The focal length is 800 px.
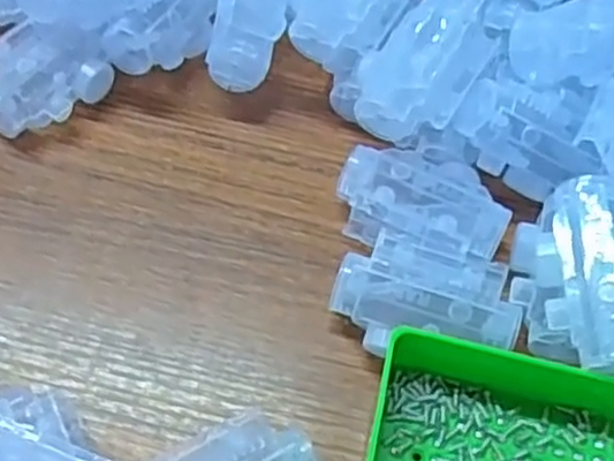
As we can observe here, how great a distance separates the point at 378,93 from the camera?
1.045 ft

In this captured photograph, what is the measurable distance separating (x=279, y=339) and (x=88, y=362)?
0.074 meters

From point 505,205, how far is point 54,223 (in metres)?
0.189

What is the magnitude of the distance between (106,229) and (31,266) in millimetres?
34

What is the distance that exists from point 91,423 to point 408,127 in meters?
0.166

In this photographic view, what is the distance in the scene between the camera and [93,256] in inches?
12.98

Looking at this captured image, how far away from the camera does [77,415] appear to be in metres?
0.290

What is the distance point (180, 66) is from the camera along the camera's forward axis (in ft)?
1.236

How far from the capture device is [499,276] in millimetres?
296

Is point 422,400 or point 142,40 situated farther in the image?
point 142,40

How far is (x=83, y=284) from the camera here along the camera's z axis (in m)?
0.323

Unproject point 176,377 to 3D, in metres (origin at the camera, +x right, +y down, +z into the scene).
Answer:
(-0.050, 0.056, 0.303)

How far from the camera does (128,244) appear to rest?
0.334 m

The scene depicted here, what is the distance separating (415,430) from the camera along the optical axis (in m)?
0.284

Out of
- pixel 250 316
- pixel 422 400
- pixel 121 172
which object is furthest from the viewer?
pixel 121 172

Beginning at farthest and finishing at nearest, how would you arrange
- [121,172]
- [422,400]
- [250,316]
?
[121,172], [250,316], [422,400]

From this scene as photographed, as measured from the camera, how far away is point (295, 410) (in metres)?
0.298

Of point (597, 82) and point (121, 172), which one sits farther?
point (121, 172)

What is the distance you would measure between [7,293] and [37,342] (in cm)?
2.8

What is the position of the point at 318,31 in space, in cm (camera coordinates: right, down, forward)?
(0.5, -8.6, 34.4)

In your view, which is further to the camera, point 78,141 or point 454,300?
point 78,141

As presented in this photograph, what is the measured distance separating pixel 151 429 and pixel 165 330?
0.131 feet

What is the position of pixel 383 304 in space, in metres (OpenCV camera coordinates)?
(0.028, 0.028, 0.298)
